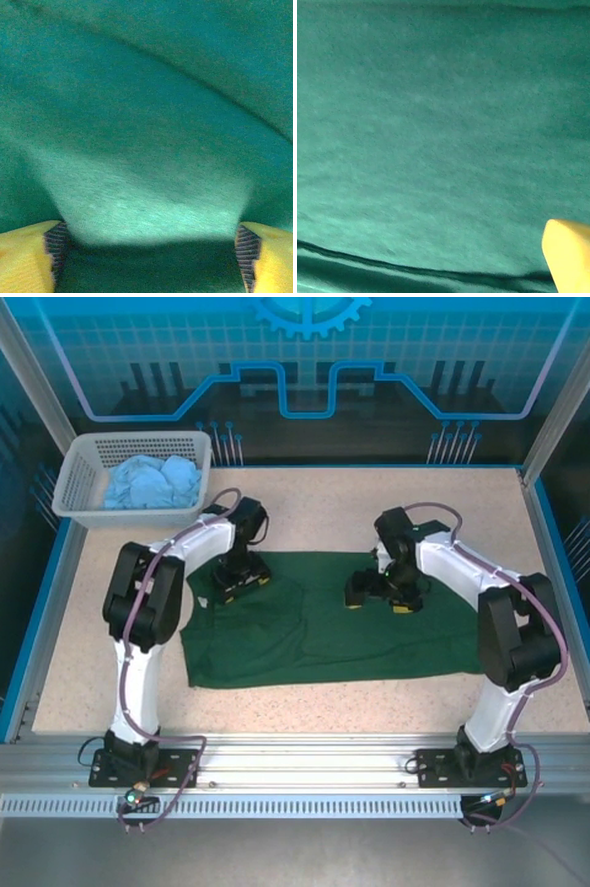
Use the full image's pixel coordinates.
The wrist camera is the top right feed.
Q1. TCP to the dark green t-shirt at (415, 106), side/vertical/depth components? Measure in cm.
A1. Right by 0.1cm, up by 2.8cm and forward by 5.4cm.

